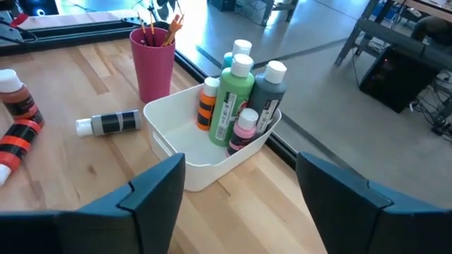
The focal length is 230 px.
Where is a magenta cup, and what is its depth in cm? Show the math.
Position in the image: (152, 63)
Opposite edges: (135, 66), (174, 60)
Apparent size = √((174 − 135)² + (66 − 60)²) = 39 px
Actual size ≈ 7.0 cm
Distance from the camera = focal length × actual size / apparent size = 230 × 7.0 / 39 = 41.3 cm
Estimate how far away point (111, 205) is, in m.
0.060
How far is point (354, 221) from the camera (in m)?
0.070
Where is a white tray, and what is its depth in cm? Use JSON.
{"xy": [205, 166], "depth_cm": 29.0}
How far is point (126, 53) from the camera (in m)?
0.575
